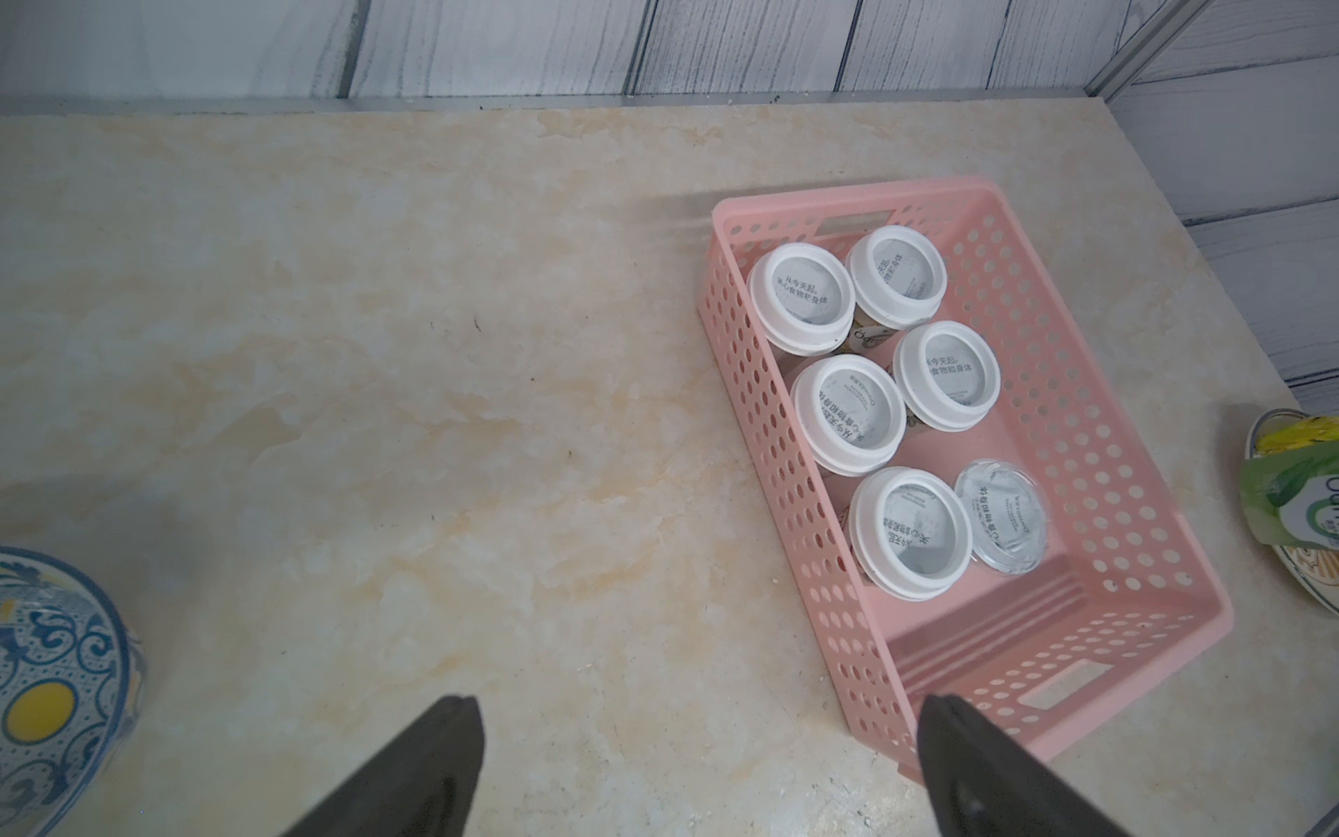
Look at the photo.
- Looking at the picture, what's the actual width of the pink basket? Roughly is fine. Write numbers in words.
- two hundred fifty-three millimetres
- From this vantage point, how far off is the pink basket? Roughly is fine. Write numbers in words.
- three hundred twenty-six millimetres
